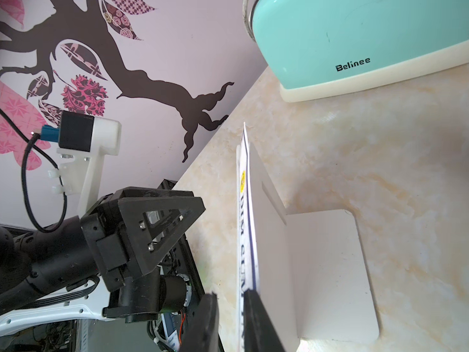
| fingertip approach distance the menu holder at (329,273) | 15.0 centimeters. |
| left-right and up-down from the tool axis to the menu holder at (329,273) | Right 13.5 centimeters / down 14.7 centimeters. |
